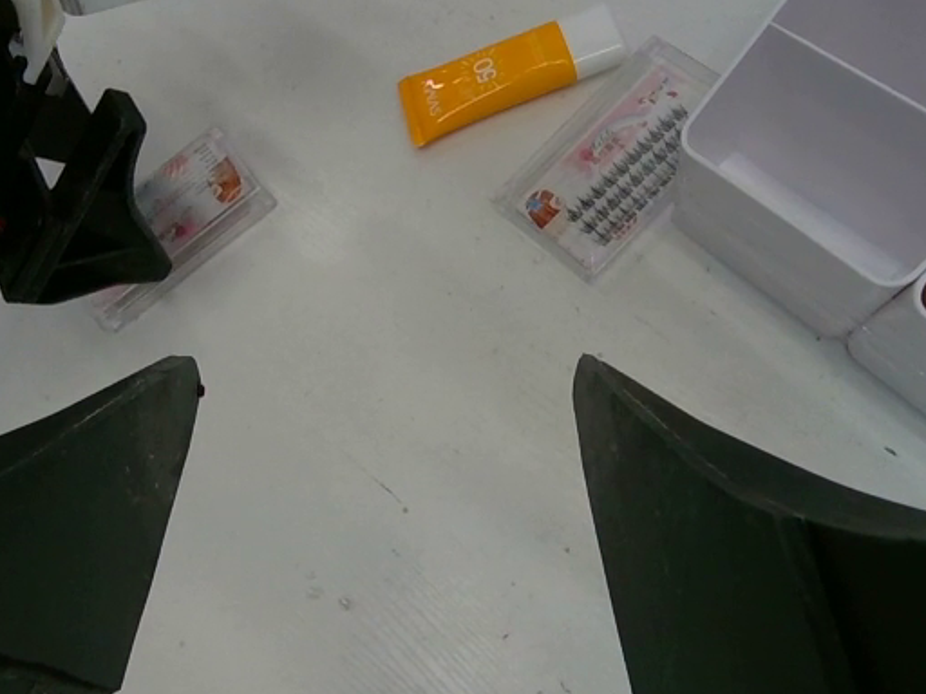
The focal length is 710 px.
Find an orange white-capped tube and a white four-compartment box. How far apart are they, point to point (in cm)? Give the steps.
Orange white-capped tube: pixel (581, 46), depth ≈ 35.4 cm
White four-compartment box: pixel (838, 163), depth ≈ 28.2 cm
Difference across the image ≈ 11.3 cm
Depth difference = 35.4 − 28.2 = 7.2 cm
Distance = √(difference across the image² + depth difference²) = √(11.3² + 7.2²) = 13.4 cm
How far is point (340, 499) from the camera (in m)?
0.330
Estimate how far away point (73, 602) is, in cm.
9.8
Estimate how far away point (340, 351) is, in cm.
35.4
